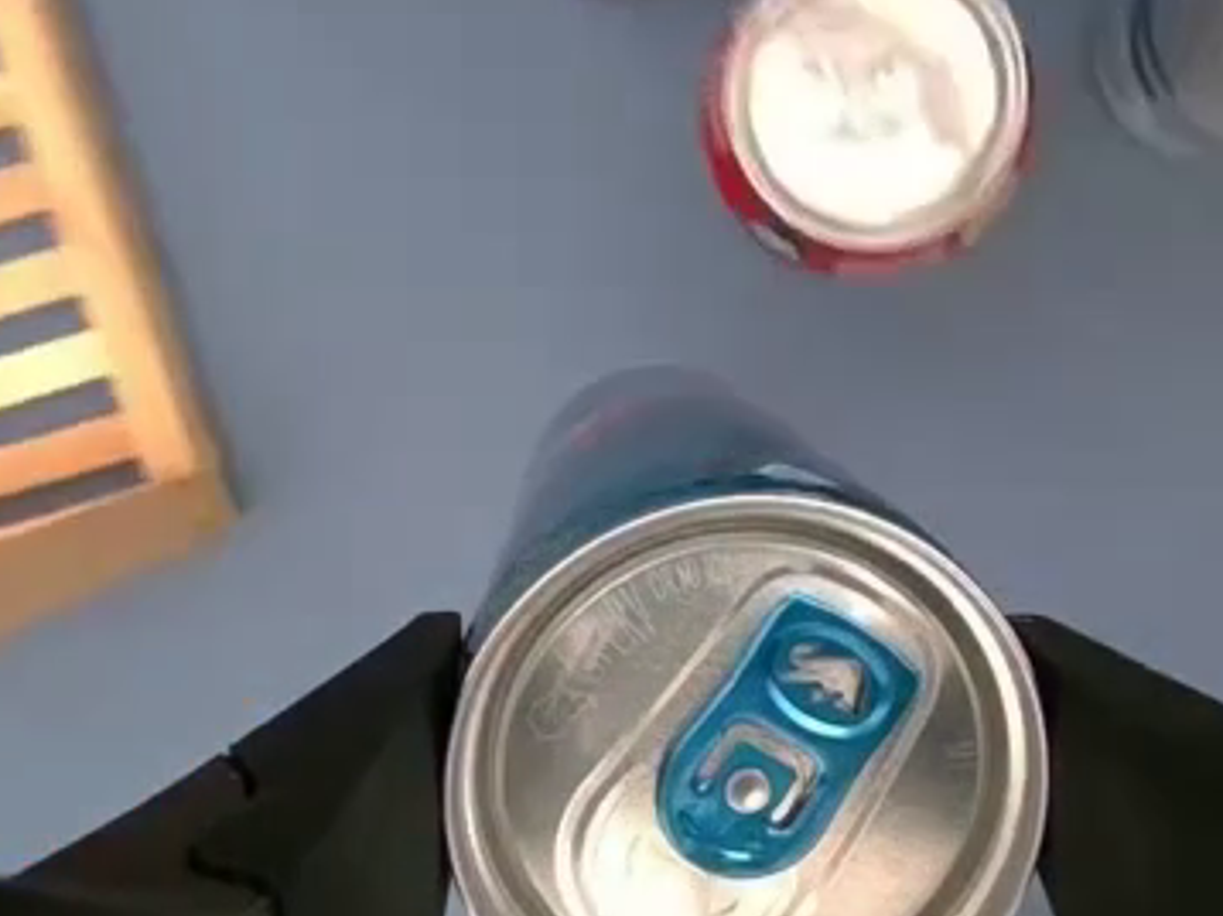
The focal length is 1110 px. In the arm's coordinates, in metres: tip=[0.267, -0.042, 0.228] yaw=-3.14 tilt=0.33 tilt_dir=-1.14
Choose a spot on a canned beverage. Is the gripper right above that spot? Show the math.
Canned beverage: at (743, 777)
Spot straight below the gripper: (737, 669)
Gap right in the picture ≈ 0.001 m
Gap up in the picture ≈ -0.006 m
Picture right, in the arm's axes = (cos(yaw), sin(yaw)) = (cos(-3.14), sin(-3.14)) = (-1.000, -0.002)
Picture up, in the arm's axes = (-sin(yaw), cos(yaw)) = (0.002, -1.000)
Move = gap right × picture right + gap up × picture up = 0.001 × (-1.000, -0.002) + (-0.006) × (0.002, -1.000) = (-0.001, 0.006) m
Goal = tip + move = (0.267, -0.042) + (-0.001, 0.006) = (0.266, -0.036) m
Length of the move = √((-0.001)² + 0.006²) = 0.006 m
Lined up (within 0.02 m)? 0.006 < 0.02, so yes
